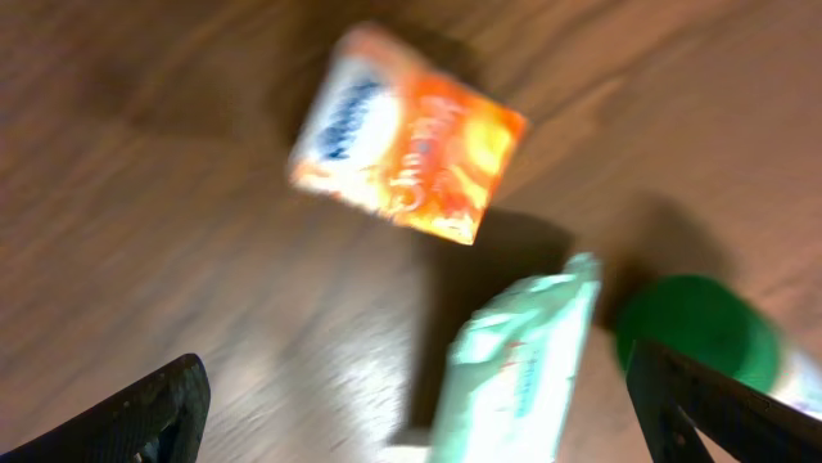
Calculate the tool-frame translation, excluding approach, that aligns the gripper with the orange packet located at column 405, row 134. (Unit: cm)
Move 0.1 cm left and 4.2 cm up.
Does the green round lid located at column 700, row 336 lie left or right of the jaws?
The green round lid located at column 700, row 336? right.
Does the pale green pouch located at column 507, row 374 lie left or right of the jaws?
The pale green pouch located at column 507, row 374? right.
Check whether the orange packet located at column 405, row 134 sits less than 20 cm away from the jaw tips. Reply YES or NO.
YES
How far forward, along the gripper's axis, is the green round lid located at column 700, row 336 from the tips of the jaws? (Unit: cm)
That'd be 7.8 cm.
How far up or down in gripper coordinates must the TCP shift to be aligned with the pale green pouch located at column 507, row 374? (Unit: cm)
Shift 5.2 cm down.
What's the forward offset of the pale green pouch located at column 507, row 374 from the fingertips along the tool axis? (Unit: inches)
I'd say 2.3 in.
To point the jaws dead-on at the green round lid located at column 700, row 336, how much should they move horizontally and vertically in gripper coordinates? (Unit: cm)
Move 13.1 cm right and 4.9 cm down.
